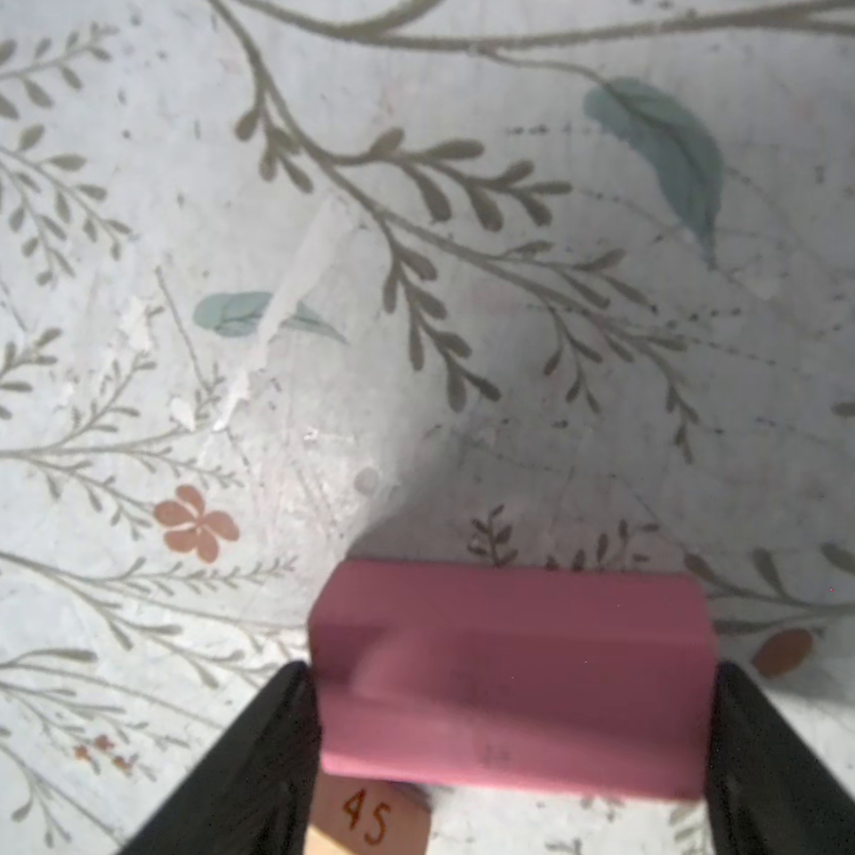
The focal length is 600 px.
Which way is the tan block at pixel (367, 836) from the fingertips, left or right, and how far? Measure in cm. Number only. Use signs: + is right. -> -2.7
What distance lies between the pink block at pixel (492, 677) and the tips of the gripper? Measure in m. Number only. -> 0.012
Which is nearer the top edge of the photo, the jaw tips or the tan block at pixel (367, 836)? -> the jaw tips
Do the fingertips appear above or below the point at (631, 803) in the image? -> above
